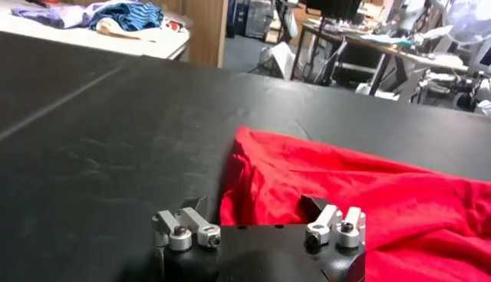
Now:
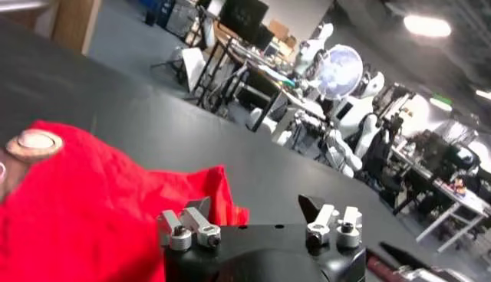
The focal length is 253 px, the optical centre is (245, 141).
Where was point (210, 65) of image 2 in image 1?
[301, 55]
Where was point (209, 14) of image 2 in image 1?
[289, 4]
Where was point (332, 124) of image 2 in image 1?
[482, 73]
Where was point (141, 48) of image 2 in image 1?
[233, 60]
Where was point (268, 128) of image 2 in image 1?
[382, 101]
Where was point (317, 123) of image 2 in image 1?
[455, 78]
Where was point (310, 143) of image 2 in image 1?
[435, 106]
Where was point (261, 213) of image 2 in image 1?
out of view
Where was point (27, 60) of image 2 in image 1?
[225, 88]
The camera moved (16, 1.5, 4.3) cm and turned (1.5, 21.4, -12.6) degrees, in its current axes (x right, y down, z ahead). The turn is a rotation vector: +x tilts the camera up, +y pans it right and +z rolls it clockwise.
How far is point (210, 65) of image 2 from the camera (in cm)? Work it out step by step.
Same point in image 1: (301, 55)
Lens distortion: small
Corrected for the turn = (301, 55) rotated by (-1.5, -21.4, 12.6) degrees = (222, 68)
Disparity in x = 222 - 210 = 12 px
Pixels from centre = 222 - 245 = -23 px
Depth = (focal length * move right - pixels from centre * move ahead) / disparity = (253 * 16 - (-23) * 4.3) / 12 = (4048 - (-98.9)) / 12 = 4146.9 / 12 = 345.6 cm
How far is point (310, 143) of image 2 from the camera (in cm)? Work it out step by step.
Same point in image 1: (435, 106)
Lens distortion: small
Corrected for the turn = (435, 106) rotated by (-1.5, -21.4, 12.6) degrees = (317, 144)
Disparity in x = 317 - 310 = 7 px, too small to triangulate
Estimated depth ≈ 390.9 cm
